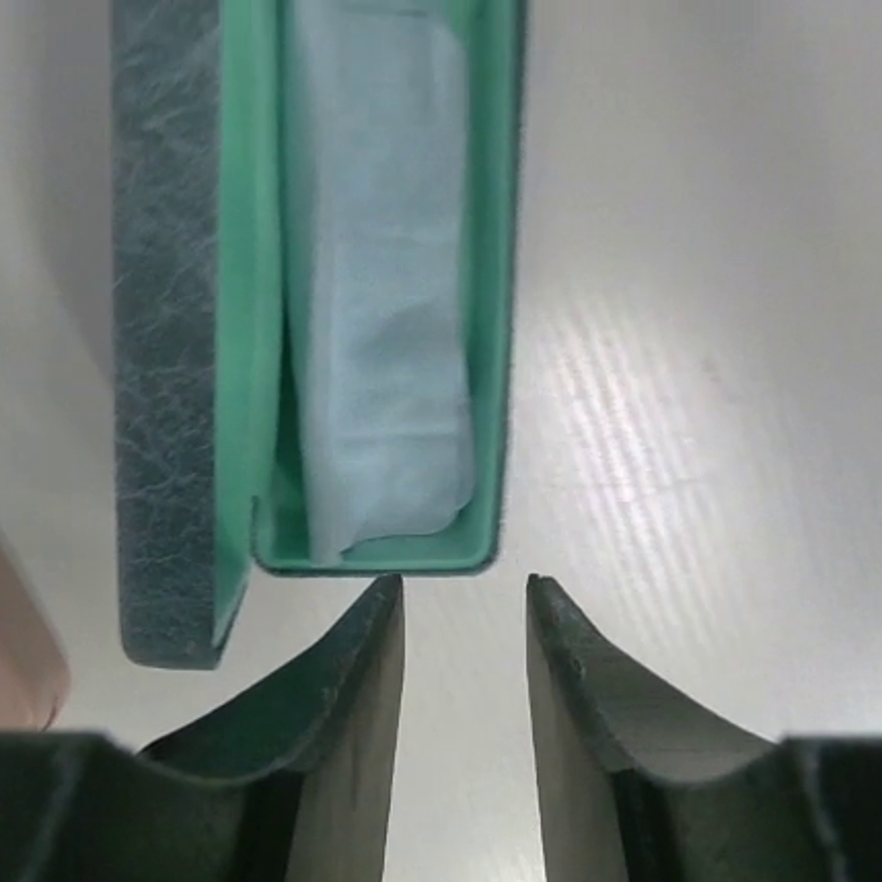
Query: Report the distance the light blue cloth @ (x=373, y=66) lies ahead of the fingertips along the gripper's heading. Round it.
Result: ~0.14 m.
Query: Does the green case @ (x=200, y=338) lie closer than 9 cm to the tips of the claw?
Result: Yep.
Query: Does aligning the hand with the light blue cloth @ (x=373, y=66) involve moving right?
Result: Nope.
